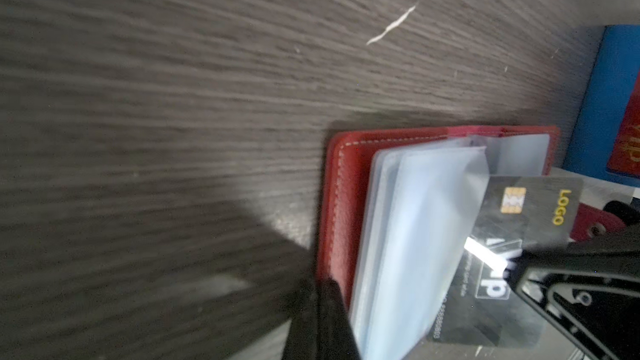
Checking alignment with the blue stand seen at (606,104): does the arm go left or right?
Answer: Right.
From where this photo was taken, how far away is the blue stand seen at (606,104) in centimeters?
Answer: Maybe 20.5 centimeters.
